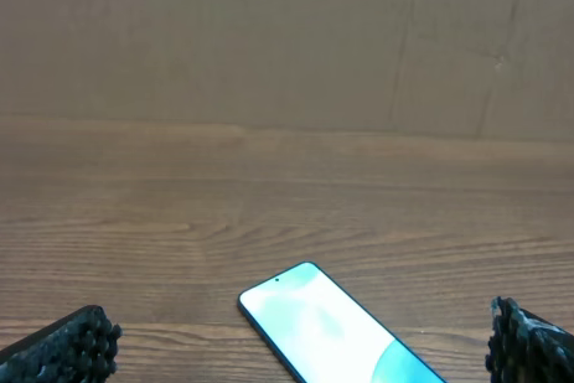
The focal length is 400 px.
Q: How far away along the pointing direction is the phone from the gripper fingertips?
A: About 11.4 cm.
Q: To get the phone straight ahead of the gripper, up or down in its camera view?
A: Down.
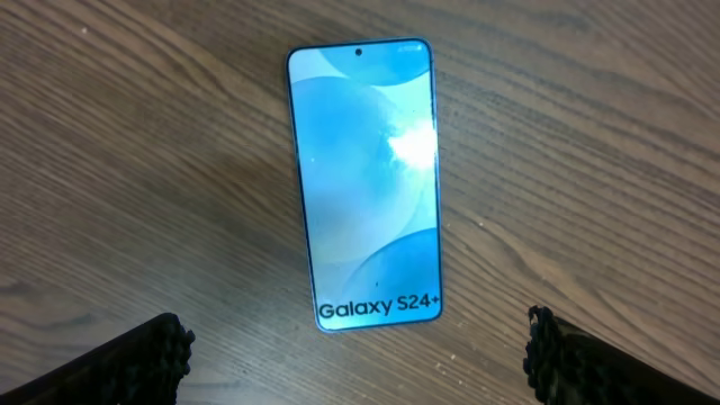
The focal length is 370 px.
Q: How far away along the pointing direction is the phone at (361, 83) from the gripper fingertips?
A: About 12.3 cm.
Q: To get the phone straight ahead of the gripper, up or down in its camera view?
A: Up.
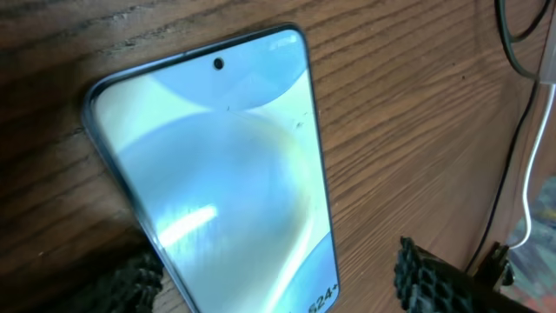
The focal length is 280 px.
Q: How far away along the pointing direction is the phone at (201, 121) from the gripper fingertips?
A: About 1.5 cm.
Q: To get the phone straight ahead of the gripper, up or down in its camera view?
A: Up.
